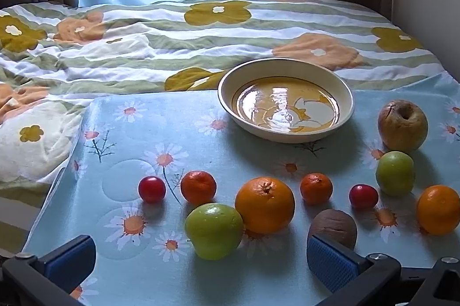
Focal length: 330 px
Would nudging the camera rightward bring the blue daisy cloth at x=148, y=278 closer to the middle of the view?
Answer: no
Suppose a toy car drives from the blue daisy cloth at x=148, y=278 straight to the photo's left side. Does it have to cross the middle of the photo?
Answer: no
